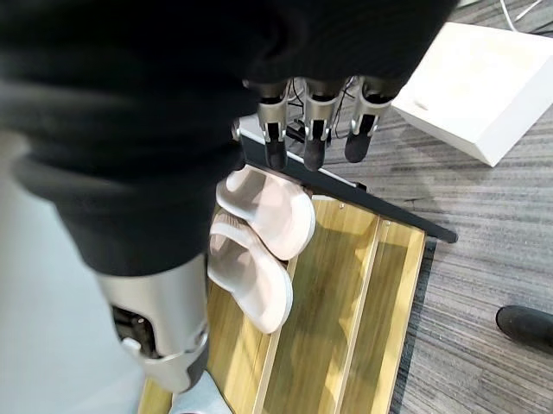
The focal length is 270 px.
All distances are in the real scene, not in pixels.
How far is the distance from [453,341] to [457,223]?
246 millimetres

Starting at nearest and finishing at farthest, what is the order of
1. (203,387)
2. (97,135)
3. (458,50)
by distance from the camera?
(97,135)
(203,387)
(458,50)

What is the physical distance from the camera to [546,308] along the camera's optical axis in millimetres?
466

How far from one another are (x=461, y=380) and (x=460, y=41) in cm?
66.7

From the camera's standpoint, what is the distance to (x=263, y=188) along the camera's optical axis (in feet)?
1.264

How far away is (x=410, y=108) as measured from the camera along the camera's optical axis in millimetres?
583

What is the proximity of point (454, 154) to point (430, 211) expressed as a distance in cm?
13.9

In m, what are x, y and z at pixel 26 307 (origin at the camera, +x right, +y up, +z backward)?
(-0.336, -0.125, -0.385)

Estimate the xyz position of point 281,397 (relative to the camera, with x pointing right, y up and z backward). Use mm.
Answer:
(34, -346, -530)

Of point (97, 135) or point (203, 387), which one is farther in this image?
point (203, 387)

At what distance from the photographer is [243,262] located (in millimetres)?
388

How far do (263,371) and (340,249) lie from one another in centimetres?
24.7

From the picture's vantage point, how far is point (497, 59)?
48.3 centimetres

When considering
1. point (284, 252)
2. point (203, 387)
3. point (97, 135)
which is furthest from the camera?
point (203, 387)

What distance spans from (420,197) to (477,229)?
14.1 centimetres

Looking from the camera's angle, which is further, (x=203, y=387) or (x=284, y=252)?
(x=203, y=387)

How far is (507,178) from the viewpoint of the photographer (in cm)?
54.8

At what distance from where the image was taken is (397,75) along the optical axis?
68mm

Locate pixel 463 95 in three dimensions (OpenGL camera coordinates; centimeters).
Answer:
(37.4, 23.2, -51.3)

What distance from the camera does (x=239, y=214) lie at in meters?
0.398

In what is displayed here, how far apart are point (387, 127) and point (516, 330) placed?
22.06 inches

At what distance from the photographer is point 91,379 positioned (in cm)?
43.7

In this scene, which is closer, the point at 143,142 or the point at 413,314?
the point at 143,142
